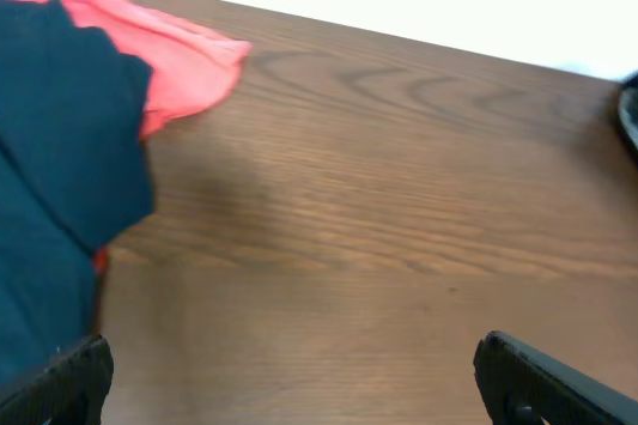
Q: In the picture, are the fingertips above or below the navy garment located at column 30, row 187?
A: The fingertips appear below the navy garment located at column 30, row 187 in the picture.
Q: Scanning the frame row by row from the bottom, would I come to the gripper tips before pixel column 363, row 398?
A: No.
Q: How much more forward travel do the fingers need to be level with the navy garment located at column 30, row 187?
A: 0.175 m.
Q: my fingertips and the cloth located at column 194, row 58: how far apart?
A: I'd put it at 0.403 m.
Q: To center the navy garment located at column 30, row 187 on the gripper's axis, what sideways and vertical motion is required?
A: Go 0.181 m left and 0.026 m down.
